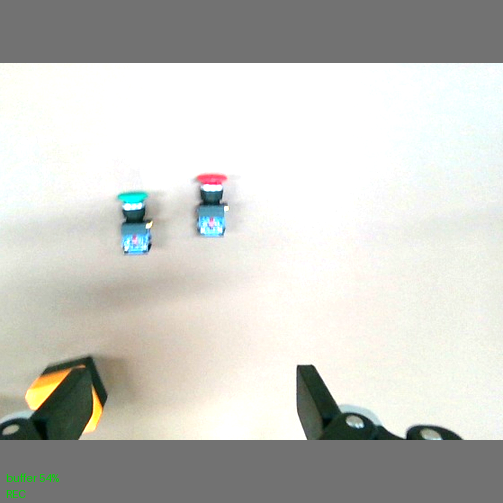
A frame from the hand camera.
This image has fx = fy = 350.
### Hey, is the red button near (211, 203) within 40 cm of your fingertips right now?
yes

